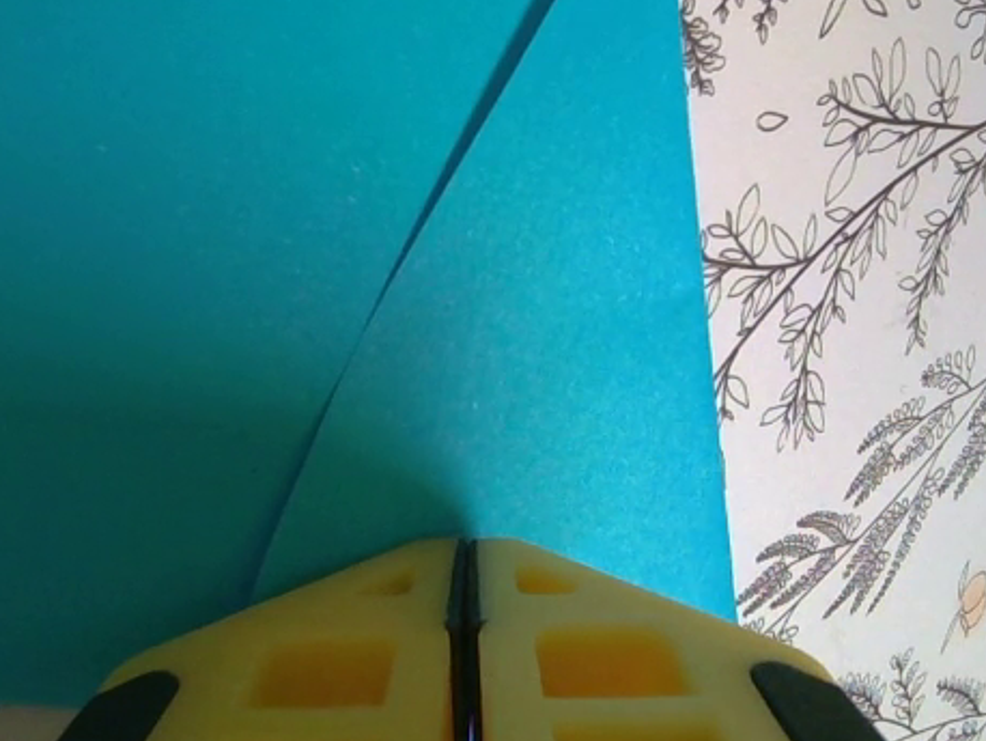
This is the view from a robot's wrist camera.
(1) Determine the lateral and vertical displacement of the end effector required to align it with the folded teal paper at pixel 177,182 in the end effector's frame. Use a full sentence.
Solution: For the TCP to aim directly at the folded teal paper at pixel 177,182, the required in-plane correction is 24 millimeters to the left and 48 millimeters up.
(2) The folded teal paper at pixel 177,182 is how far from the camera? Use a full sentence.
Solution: The folded teal paper at pixel 177,182 has a depth from the camera of 68 millimeters.
